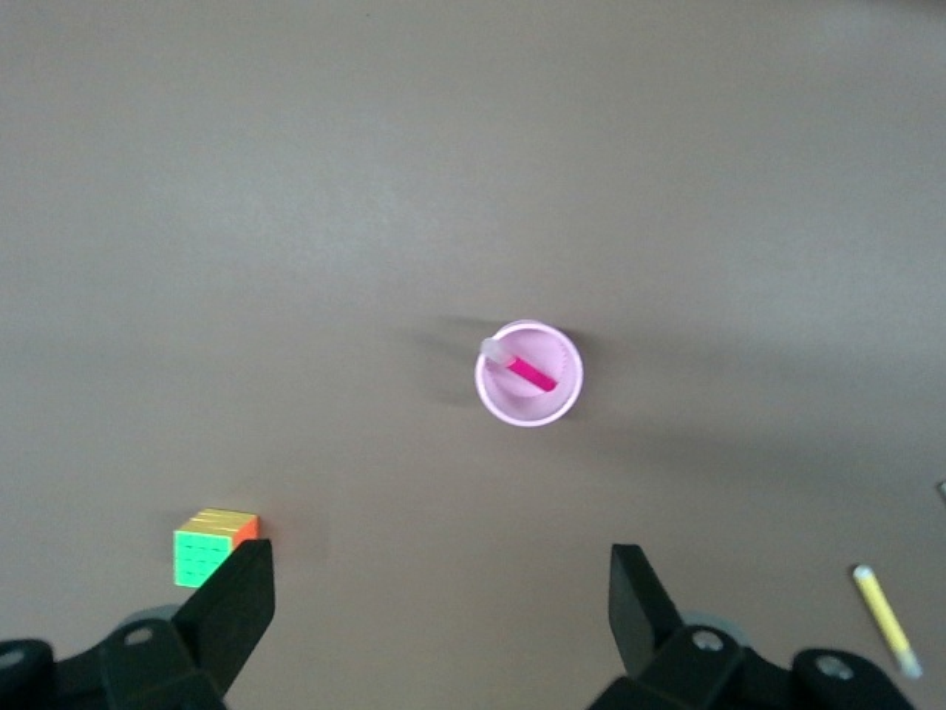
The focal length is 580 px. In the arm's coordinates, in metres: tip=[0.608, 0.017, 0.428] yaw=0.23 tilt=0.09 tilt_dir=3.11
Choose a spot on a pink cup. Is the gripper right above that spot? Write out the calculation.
Pink cup: pixel (518, 403)
Spot straight below the gripper: (500, 405)
Gap right in the picture ≈ 0.014 m
Gap up in the picture ≈ -0.004 m
Picture right, in the arm's axes = (cos(yaw), sin(yaw)) = (cos(0.23), sin(0.23)) = (0.974, 0.228)
Picture up, in the arm's axes = (-sin(yaw), cos(yaw)) = (-0.228, 0.974)
Move = gap right * picture right + gap up * picture up = 0.014 * (0.974, 0.228) + (-0.004) * (-0.228, 0.974) = (0.015, -0.001) m
Target = tip + move = (0.608, 0.017) + (0.015, -0.001) = (0.623, 0.016) m
Length of the move = sqrt(0.015^2 + (-0.001)^2) = 0.015 m
Lined up (within 0.02 m)? 0.015 < 0.02, so yes
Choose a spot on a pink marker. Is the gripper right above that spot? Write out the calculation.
Pink marker: pixel (494, 351)
Spot straight below the gripper: (500, 405)
Gap right in the picture ≈ -0.003 m
Gap up in the picture ≈ 0.050 m
Picture right, in the arm's axes = (cos(yaw), sin(yaw)) = (cos(0.23), sin(0.23)) = (0.974, 0.228)
Picture up, in the arm's axes = (-sin(yaw), cos(yaw)) = (-0.228, 0.974)
Move = gap right * picture right + gap up * picture up = -0.003 * (0.974, 0.228) + 0.050 * (-0.228, 0.974) = (-0.014, 0.048) m
Target = tip + move = (0.608, 0.017) + (-0.014, 0.048) = (0.594, 0.065) m
Length of the move = sqrt((-0.014)^2 + 0.048^2) = 0.050 m
Lined up (within 0.02 m)? 0.050 >= 0.02, so no
